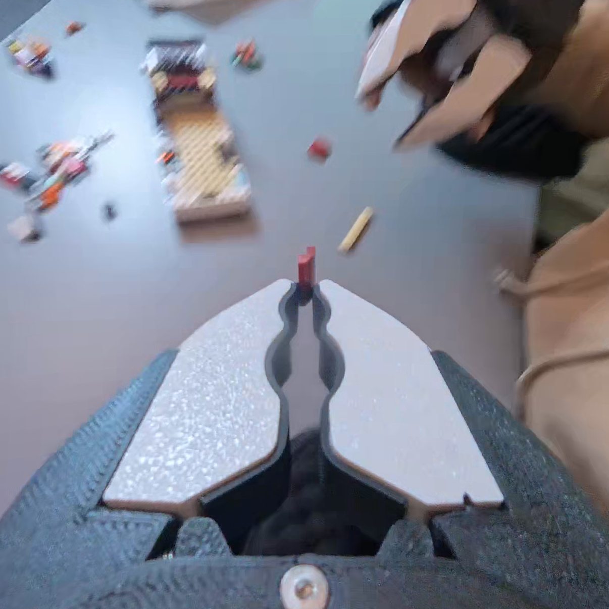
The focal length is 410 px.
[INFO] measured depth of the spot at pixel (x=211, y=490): 6.5 centimetres
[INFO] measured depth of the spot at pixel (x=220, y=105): 41.7 centimetres
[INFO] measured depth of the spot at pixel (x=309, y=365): 30.2 centimetres
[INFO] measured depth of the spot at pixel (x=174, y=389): 8.4 centimetres
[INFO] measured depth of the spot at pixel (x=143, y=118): 39.3 centimetres
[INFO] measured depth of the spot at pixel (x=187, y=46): 37.1 centimetres
